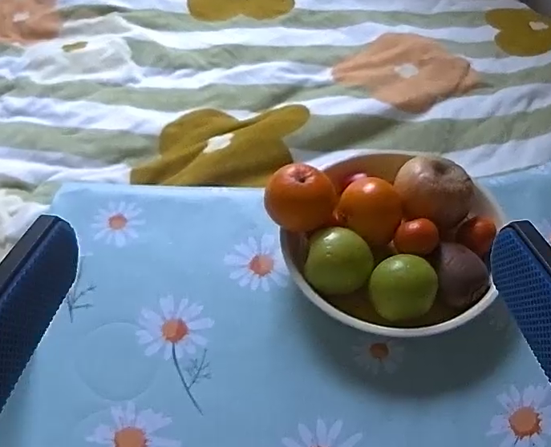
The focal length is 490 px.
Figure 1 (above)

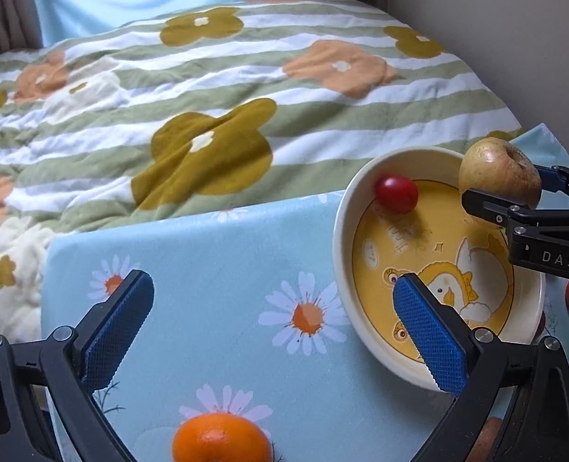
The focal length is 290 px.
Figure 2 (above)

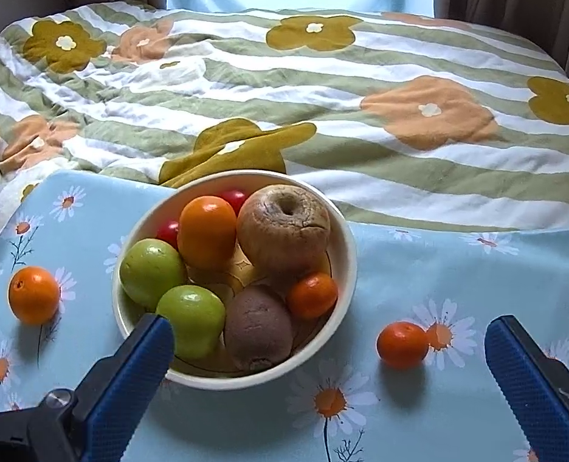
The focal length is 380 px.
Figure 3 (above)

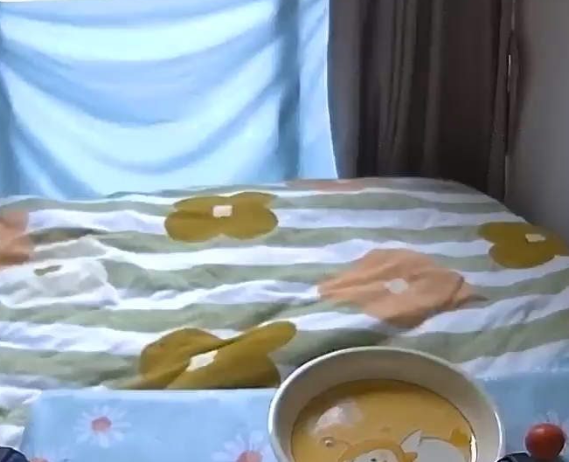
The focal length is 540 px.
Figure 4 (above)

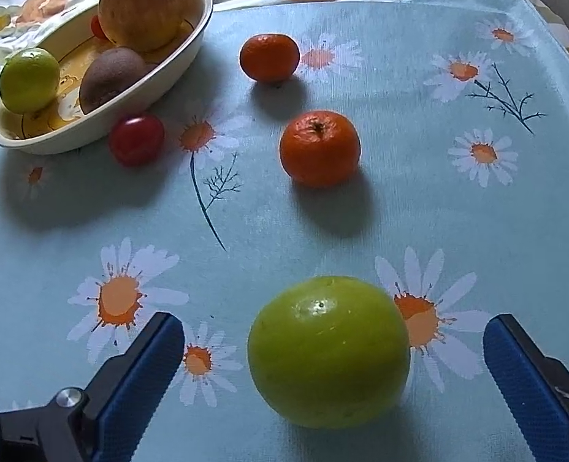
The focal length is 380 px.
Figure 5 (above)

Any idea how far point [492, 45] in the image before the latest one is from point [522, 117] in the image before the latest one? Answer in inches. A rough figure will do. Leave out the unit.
9
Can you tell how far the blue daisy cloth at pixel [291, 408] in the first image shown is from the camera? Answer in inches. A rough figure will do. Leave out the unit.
14
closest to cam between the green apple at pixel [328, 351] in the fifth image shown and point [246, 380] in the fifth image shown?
green apple at pixel [328, 351] in the fifth image shown
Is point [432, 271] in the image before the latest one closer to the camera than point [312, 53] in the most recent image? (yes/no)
no
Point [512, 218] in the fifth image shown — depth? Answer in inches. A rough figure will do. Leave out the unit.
6
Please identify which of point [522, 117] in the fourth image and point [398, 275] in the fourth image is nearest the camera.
point [398, 275] in the fourth image
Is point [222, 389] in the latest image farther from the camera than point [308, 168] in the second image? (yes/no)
no
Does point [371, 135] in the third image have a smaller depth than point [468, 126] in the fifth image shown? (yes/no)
no
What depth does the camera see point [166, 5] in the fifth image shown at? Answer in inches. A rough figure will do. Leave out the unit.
9
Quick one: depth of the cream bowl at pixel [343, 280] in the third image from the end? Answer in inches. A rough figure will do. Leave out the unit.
11
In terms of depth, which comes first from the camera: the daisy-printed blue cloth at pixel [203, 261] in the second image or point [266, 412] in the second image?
point [266, 412] in the second image
